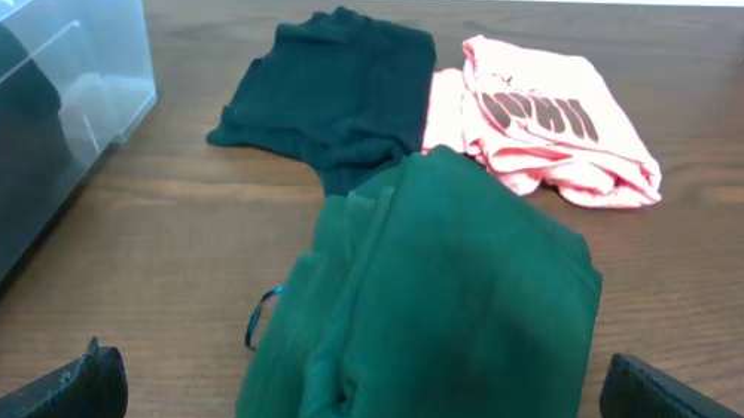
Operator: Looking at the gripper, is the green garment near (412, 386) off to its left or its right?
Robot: right
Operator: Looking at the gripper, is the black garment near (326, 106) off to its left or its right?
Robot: left
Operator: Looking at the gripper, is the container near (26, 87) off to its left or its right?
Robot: left
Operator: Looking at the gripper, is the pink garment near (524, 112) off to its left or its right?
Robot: right
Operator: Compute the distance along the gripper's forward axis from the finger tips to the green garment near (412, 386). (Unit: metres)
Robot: 0.057 m
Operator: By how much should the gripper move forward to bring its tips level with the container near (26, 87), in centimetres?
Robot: 17.8 cm
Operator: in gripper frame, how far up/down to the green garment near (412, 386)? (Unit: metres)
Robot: 0.054 m down
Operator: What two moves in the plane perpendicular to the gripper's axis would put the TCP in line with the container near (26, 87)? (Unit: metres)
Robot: 0.175 m left; 0.028 m up
